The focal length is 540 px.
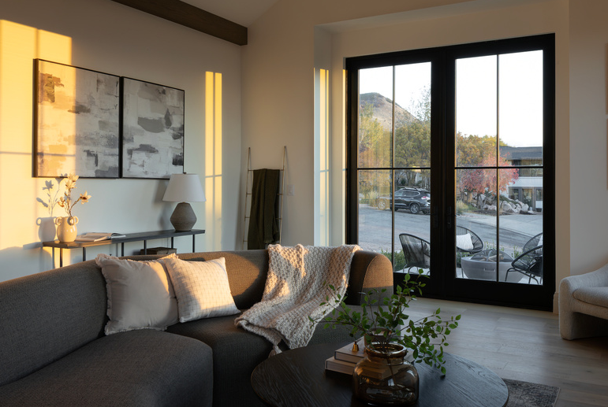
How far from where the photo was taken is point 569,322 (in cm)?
404

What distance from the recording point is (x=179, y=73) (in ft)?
17.6

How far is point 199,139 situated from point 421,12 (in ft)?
8.40

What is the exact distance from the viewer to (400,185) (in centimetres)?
576

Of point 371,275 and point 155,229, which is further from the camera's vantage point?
point 155,229

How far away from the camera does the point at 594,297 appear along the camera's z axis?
3859 millimetres

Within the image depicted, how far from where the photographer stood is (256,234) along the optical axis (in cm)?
592

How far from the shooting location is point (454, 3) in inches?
198

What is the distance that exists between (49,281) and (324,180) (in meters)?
3.82

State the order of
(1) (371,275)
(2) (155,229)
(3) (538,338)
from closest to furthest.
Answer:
(1) (371,275) → (3) (538,338) → (2) (155,229)

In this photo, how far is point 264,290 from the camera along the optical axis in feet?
11.0

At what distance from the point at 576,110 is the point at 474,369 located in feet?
10.5

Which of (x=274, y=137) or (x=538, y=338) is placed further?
(x=274, y=137)

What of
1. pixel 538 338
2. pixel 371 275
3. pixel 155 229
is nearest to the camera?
pixel 371 275

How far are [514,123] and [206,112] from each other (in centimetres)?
311

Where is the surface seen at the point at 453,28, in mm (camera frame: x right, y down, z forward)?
(1486, -1736, 5374)

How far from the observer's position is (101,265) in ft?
9.41

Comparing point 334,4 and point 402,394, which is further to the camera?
point 334,4

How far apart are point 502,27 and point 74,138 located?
157 inches

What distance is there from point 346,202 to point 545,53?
8.07ft

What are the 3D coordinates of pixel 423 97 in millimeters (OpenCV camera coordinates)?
(1237, -1105, 5616)

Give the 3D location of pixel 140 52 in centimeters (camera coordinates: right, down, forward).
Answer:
(-150, -139, 496)

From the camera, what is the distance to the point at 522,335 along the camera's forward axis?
4198 mm
